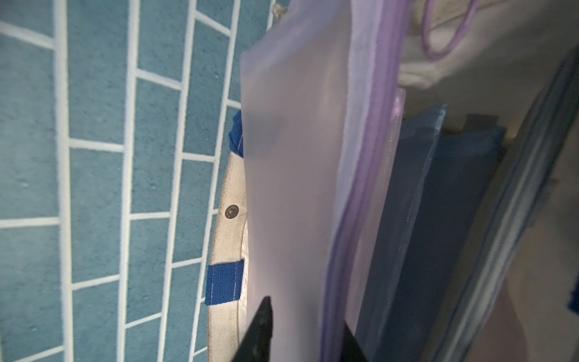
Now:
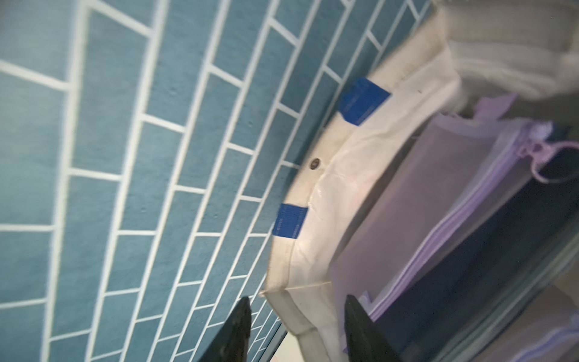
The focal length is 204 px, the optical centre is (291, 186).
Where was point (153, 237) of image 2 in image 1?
[62, 354]
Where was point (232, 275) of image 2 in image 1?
[197, 349]
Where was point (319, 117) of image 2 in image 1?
hidden
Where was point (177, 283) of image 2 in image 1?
out of view
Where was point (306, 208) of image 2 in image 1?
[241, 261]
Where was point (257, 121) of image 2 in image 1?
[162, 179]
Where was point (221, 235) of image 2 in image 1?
[162, 314]
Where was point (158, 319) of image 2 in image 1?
out of view
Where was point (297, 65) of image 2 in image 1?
[190, 108]
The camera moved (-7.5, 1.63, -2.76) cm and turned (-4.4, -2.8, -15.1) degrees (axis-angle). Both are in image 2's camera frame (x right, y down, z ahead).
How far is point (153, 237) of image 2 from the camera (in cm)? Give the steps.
Same point in image 1: (62, 354)
Lens distortion: small, but non-square pixels can throw off triangulation
Depth: about 24.4 cm
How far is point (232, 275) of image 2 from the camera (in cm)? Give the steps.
Same point in image 1: (197, 349)
Lens distortion: small, but non-square pixels can throw off triangulation
Depth: about 35.4 cm
